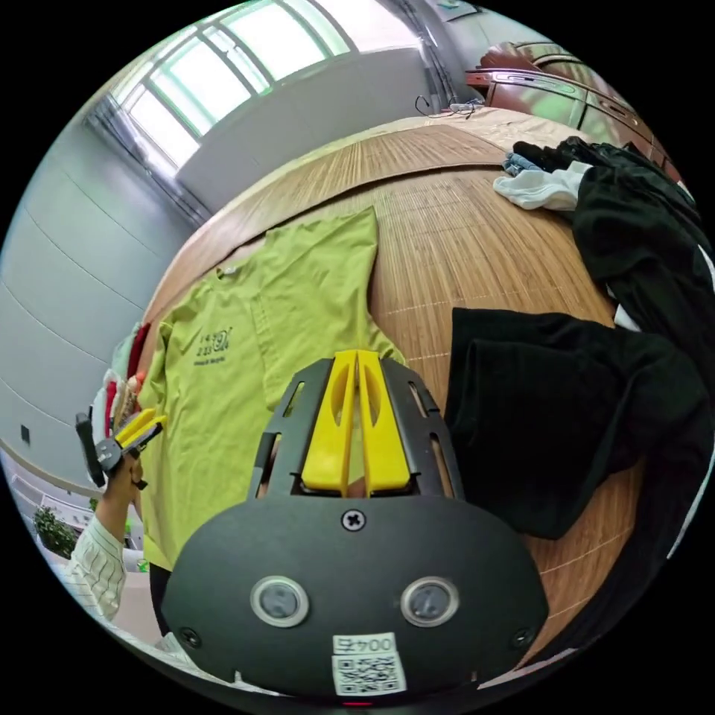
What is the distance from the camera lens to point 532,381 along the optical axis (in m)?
0.079

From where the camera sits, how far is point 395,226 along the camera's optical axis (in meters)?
0.230

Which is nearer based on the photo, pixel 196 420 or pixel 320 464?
pixel 320 464

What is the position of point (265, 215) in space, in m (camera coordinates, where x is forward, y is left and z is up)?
(0.421, 0.241, 0.378)

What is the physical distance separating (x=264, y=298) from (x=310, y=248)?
0.313 feet

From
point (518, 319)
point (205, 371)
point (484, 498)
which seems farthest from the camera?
point (205, 371)

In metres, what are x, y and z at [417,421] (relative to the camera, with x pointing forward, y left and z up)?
(0.077, -0.023, -0.023)

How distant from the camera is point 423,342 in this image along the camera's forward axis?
0.164 m

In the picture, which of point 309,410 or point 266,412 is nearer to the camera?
point 309,410

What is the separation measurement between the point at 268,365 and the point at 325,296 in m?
0.097

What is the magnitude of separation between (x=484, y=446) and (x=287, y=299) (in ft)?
0.831

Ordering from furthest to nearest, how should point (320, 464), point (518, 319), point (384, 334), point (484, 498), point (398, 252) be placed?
point (398, 252), point (384, 334), point (518, 319), point (484, 498), point (320, 464)

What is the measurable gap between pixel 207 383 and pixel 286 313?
163 mm

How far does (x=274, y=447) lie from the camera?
0.231 ft

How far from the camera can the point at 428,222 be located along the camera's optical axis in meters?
0.215

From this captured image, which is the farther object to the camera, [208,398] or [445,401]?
[208,398]

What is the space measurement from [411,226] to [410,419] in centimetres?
24.5

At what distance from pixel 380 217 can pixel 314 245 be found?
3.98 inches

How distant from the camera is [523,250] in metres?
0.160

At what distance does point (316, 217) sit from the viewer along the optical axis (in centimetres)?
31.2

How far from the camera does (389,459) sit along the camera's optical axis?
65mm

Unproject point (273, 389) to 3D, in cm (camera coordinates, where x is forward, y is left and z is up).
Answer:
(19.2, 8.4, -2.6)

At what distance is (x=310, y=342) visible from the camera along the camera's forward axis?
0.660 ft
